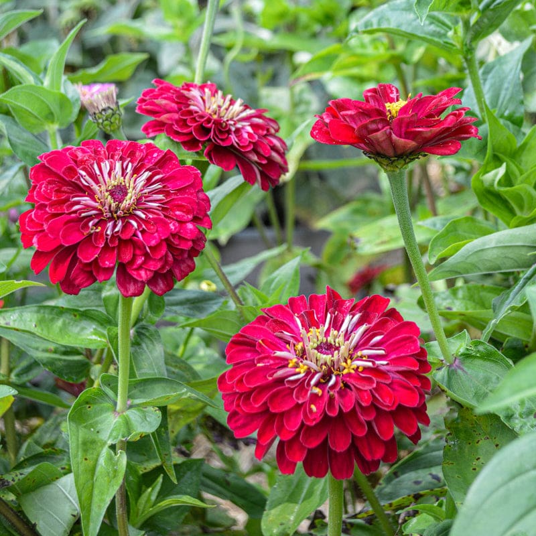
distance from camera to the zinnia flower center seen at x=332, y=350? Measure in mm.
502 millimeters
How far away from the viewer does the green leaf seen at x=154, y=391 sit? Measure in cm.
54.8 centimeters
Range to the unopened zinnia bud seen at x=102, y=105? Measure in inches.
24.0 inches
